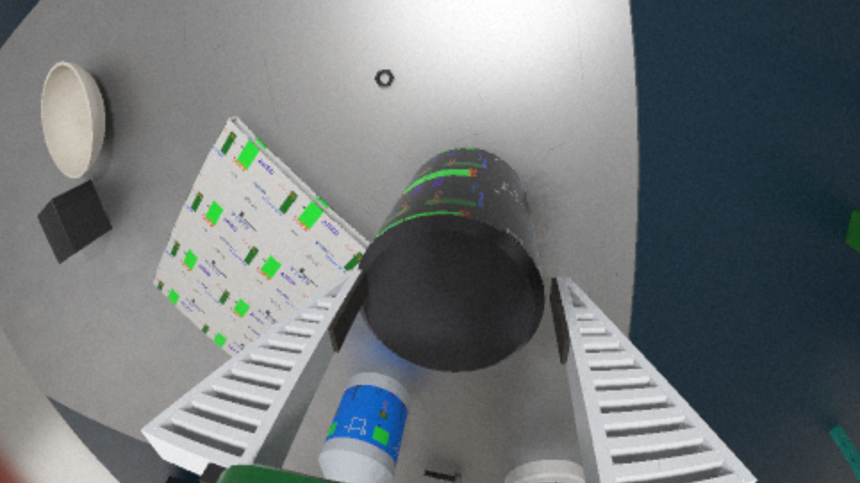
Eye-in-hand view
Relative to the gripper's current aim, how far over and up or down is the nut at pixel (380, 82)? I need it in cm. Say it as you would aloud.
Five centimetres to the left, seven centimetres up
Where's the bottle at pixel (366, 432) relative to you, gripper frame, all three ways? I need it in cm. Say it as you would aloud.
Eight centimetres to the left, seventeen centimetres down, five centimetres forward
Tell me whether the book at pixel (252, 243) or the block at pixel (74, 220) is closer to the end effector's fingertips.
The book
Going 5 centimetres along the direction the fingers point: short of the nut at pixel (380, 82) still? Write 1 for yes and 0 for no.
1
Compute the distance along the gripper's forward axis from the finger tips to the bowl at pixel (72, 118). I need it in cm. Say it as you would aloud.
Ten centimetres
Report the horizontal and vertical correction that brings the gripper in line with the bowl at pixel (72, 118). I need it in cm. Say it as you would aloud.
Thirty-eight centimetres to the left, eight centimetres up
